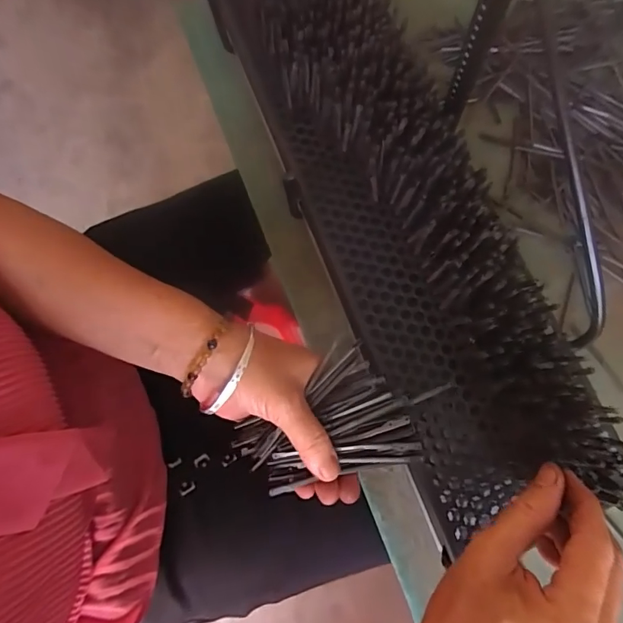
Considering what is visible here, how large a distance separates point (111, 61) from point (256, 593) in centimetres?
131.5

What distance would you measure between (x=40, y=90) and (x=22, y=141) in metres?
0.152

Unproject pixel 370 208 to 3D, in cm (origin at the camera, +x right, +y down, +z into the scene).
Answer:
(5.0, -8.5, 33.8)

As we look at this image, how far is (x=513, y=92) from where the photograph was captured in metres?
0.428

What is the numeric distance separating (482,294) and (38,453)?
0.284 metres

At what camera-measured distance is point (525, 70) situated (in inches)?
16.60

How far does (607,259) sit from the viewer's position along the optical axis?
389 mm

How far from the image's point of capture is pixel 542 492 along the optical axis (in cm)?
23.4

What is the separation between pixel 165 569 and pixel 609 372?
42.3cm

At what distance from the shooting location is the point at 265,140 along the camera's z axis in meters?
0.462

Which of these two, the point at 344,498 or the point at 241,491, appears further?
the point at 241,491

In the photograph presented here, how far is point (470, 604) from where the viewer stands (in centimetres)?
21.4

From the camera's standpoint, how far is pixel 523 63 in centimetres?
42.3

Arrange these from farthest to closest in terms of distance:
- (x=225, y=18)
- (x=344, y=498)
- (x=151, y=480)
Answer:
(x=225, y=18), (x=151, y=480), (x=344, y=498)

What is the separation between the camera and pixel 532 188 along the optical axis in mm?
411

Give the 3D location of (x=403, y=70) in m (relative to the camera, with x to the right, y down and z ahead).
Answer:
(0.076, -0.195, 0.324)

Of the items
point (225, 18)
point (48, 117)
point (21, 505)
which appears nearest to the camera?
point (21, 505)

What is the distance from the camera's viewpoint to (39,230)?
0.313 metres

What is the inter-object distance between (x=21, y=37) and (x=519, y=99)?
1.475 metres

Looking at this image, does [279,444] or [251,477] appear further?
[251,477]

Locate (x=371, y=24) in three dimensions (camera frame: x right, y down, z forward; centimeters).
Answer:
(5.1, -23.7, 33.2)

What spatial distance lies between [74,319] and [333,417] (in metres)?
0.182

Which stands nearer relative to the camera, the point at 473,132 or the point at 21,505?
the point at 21,505
